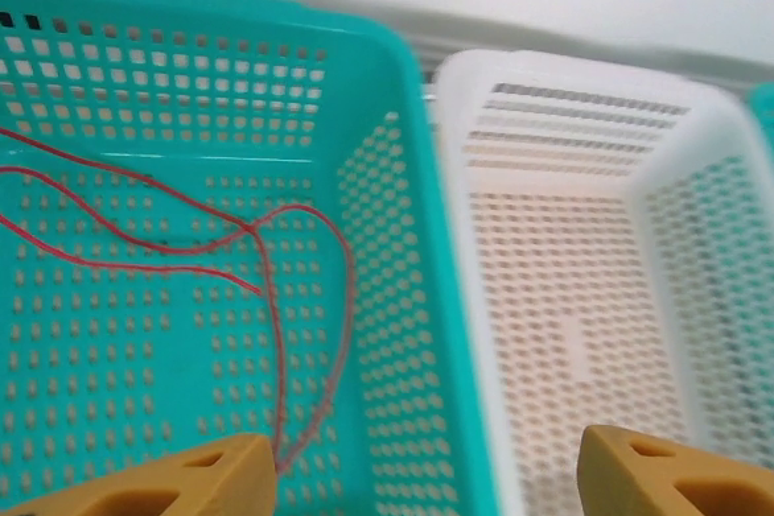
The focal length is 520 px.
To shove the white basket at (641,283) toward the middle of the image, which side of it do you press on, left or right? Right.
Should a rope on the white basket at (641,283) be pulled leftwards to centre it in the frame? Yes.
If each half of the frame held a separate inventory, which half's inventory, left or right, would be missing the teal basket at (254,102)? Right.
